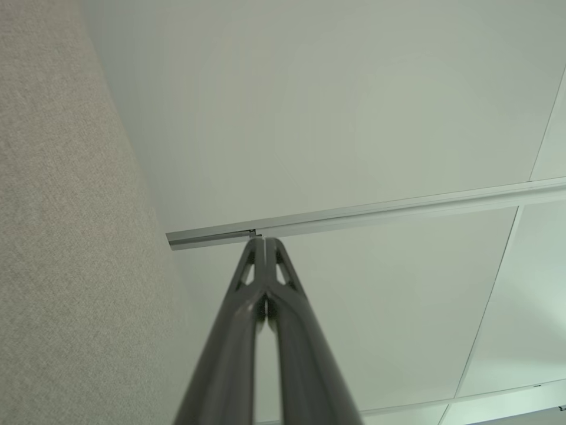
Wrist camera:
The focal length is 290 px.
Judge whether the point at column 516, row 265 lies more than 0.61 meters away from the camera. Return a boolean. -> True
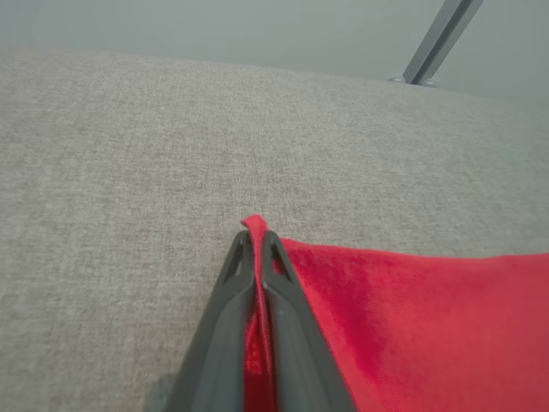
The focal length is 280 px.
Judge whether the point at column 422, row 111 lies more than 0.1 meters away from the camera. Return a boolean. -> True
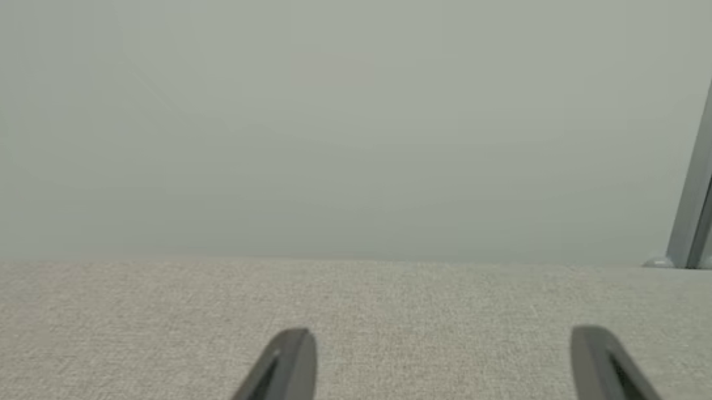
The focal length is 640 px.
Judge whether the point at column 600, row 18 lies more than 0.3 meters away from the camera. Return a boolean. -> True
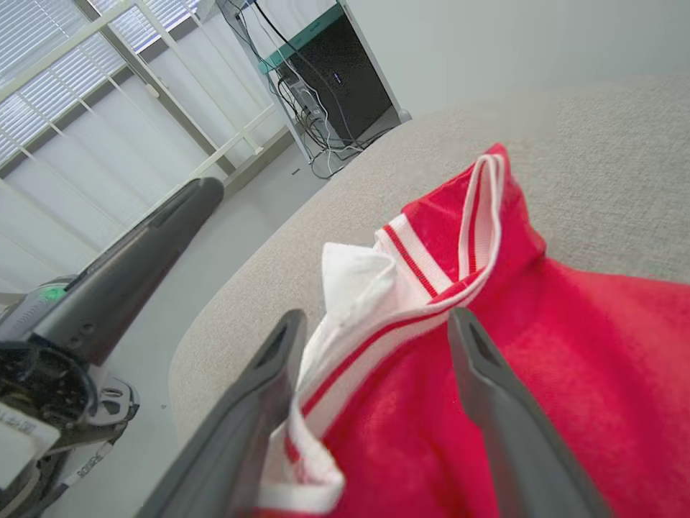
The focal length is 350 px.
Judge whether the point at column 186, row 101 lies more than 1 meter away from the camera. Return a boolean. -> True
